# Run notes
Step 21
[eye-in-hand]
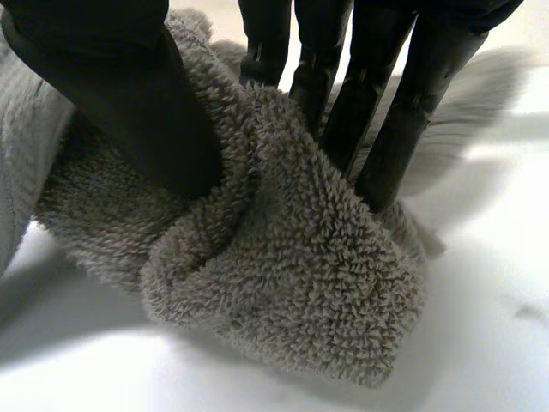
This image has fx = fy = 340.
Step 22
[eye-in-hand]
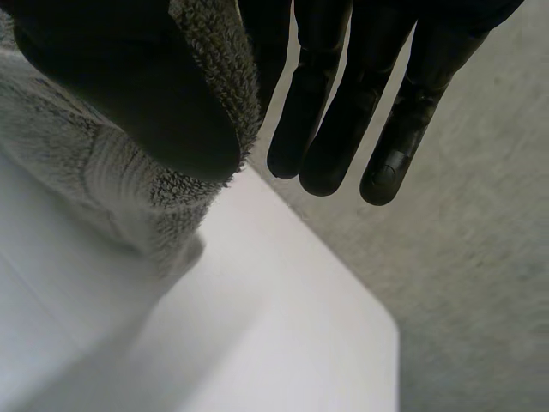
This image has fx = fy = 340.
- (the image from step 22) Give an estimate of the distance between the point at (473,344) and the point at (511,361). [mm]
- About 74 mm
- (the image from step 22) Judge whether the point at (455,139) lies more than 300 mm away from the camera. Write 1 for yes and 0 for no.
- 1
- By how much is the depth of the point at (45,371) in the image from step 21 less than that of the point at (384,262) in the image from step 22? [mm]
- 547 mm
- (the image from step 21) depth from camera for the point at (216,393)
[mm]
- About 160 mm
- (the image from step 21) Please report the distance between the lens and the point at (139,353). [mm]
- About 176 mm
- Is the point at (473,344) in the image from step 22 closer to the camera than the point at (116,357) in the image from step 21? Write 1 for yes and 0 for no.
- 0
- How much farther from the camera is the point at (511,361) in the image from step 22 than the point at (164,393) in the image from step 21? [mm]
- 513 mm
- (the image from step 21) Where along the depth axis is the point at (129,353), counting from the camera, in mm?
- About 177 mm
